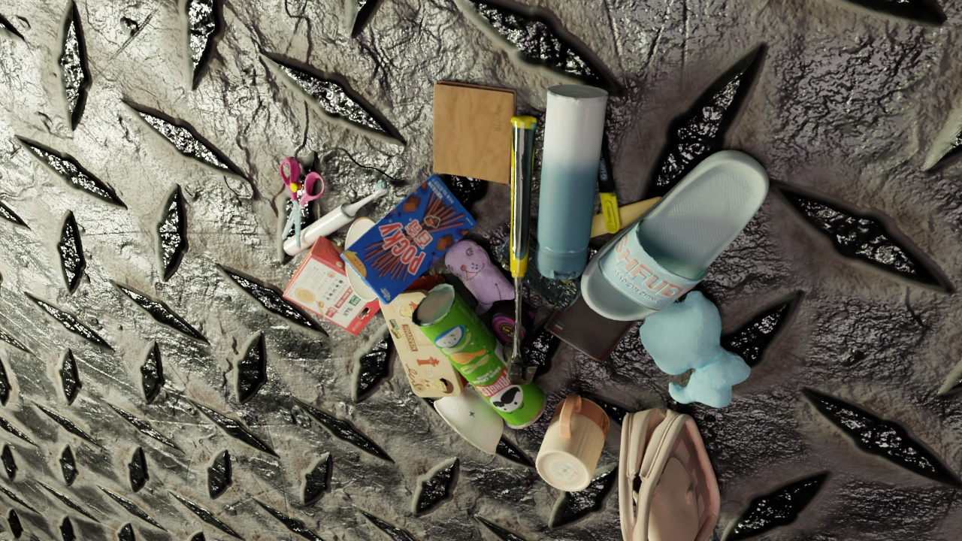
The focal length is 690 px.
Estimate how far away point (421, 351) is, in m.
0.949
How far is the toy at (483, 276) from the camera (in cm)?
91.6
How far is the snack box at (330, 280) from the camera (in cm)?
101.2
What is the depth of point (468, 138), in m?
0.808
